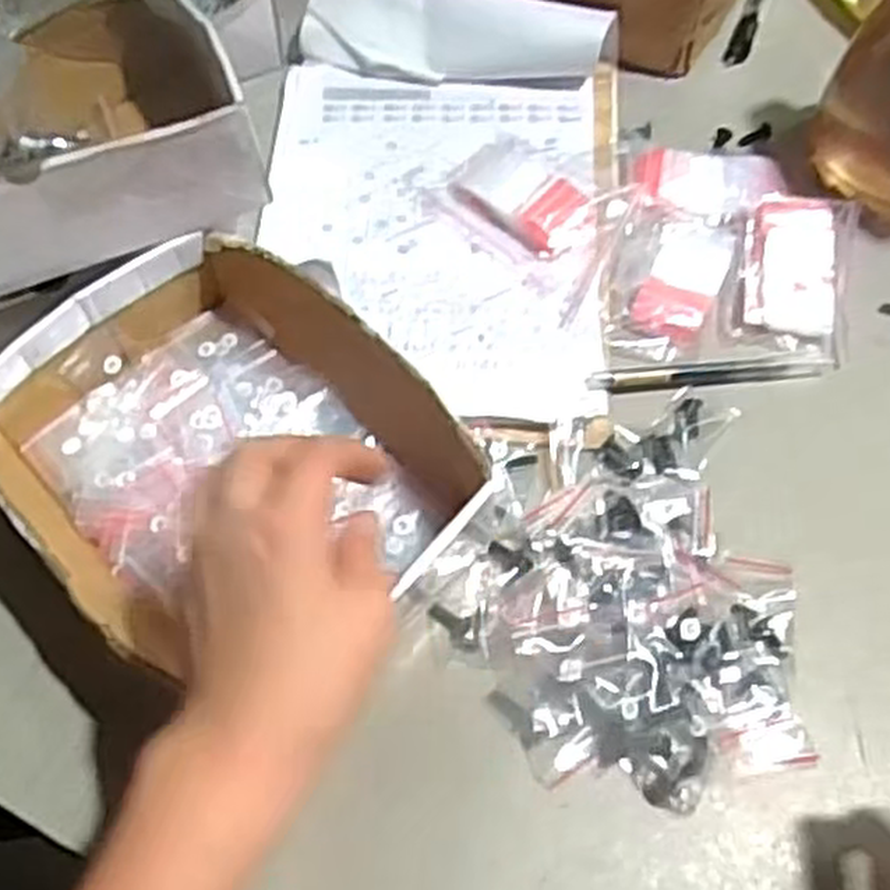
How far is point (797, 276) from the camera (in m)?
0.596
